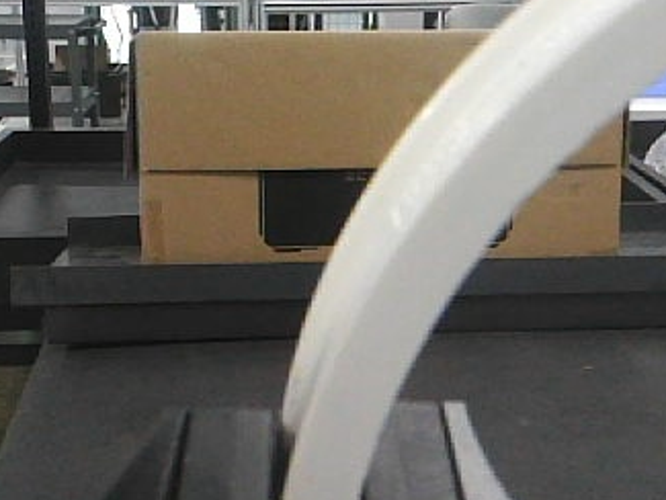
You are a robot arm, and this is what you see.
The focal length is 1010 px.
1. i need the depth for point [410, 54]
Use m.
0.919
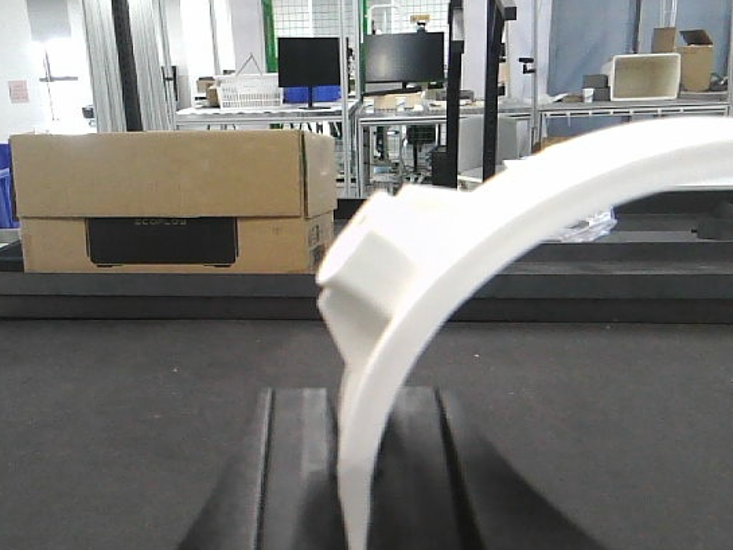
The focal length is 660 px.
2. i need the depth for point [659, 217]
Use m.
1.593
